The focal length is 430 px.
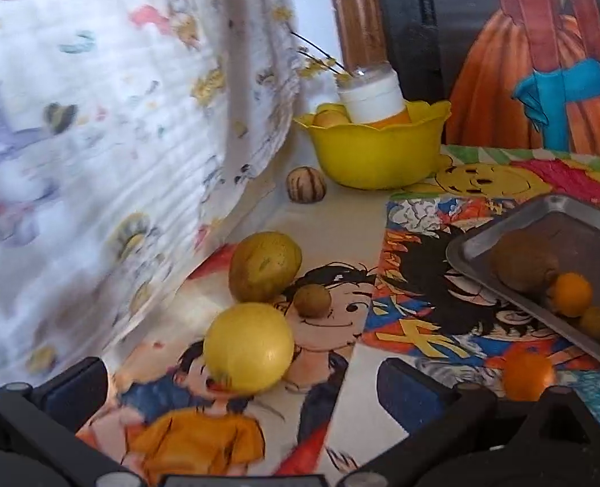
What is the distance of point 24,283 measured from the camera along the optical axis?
14.3 cm

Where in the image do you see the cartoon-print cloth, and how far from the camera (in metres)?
[352,228], 0.466 metres

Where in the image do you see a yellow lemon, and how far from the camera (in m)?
[249, 348], 0.237 m

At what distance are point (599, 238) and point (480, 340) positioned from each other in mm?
216

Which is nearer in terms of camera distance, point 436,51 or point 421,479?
point 421,479

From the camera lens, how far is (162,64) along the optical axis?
22.0 centimetres

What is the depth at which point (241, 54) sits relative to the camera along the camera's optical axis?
1.332 feet

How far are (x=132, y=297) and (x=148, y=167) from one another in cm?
7.3

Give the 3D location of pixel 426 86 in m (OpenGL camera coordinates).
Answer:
(0.280, 0.337, -0.840)

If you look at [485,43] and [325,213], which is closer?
[325,213]

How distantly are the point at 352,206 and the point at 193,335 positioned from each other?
0.281 meters

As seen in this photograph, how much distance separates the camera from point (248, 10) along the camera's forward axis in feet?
1.348

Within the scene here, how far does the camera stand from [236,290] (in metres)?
0.332

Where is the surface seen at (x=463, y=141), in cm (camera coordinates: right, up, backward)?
(37.0, 22.7, -87.7)

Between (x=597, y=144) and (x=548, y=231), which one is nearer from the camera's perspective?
(x=548, y=231)

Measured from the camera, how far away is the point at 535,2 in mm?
687

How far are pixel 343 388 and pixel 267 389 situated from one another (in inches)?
2.11

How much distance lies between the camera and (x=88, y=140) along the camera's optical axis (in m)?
0.172

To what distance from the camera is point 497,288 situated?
0.308 metres
